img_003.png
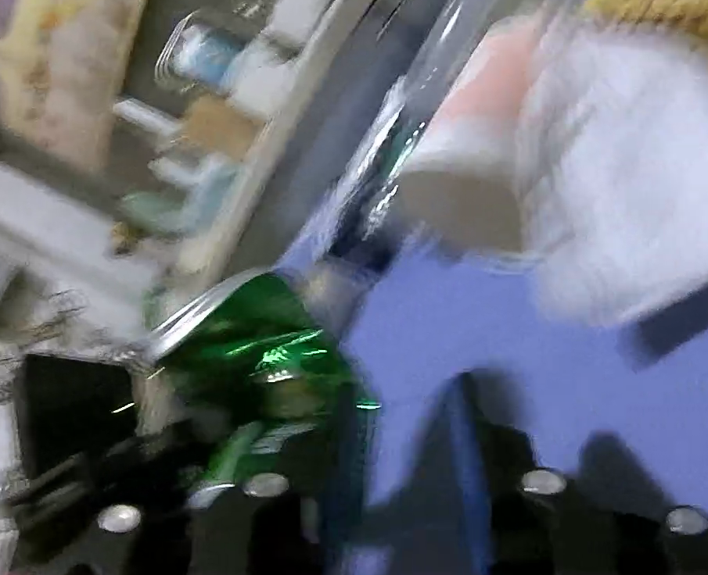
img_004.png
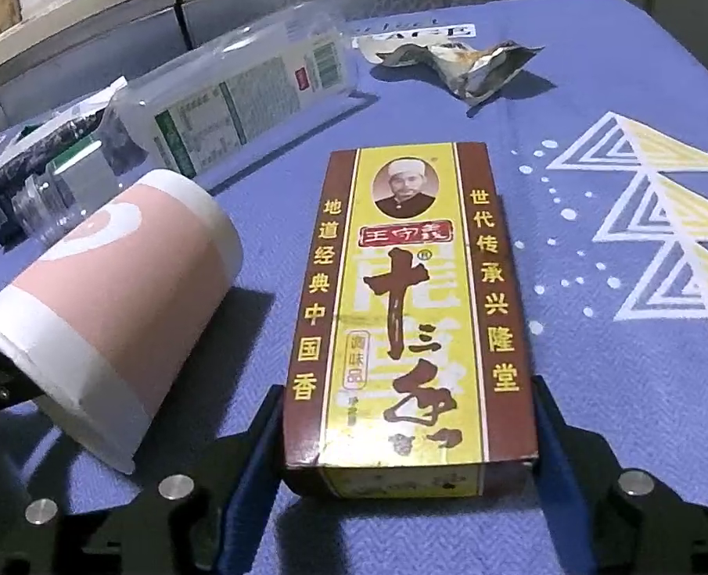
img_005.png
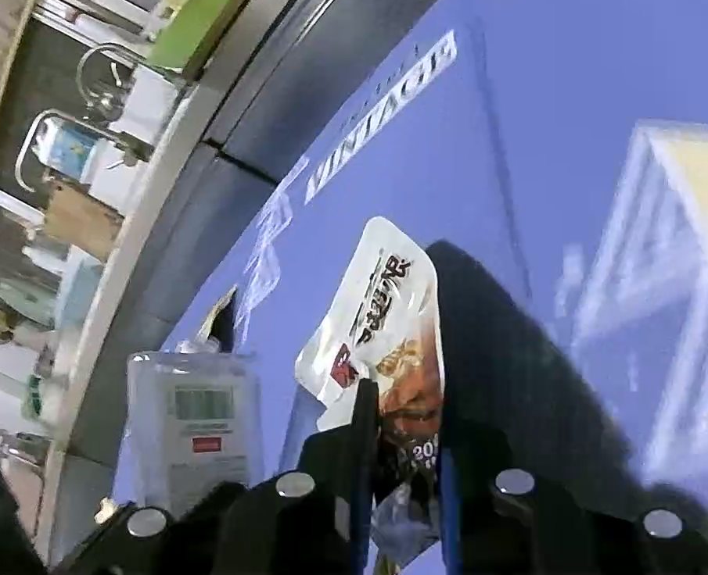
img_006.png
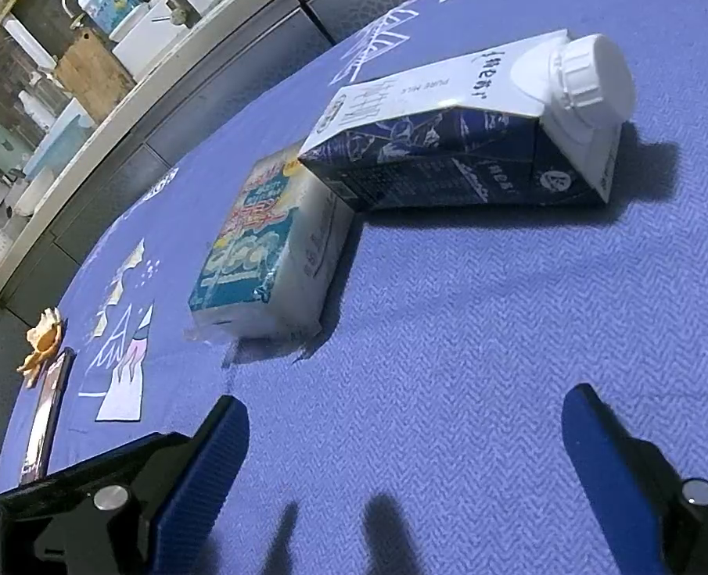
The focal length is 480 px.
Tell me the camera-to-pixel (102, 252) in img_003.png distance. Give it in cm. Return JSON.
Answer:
{"result_cm": 179.6}
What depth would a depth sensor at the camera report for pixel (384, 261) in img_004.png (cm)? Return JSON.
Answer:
{"result_cm": 13.0}
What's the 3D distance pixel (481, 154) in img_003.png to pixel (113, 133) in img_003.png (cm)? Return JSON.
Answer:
{"result_cm": 172.0}
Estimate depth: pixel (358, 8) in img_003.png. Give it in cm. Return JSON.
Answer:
{"result_cm": 60.3}
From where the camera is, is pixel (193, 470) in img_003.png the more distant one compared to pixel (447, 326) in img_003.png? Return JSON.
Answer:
{"result": false}
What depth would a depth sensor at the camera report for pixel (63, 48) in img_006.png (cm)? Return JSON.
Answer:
{"result_cm": 115.2}
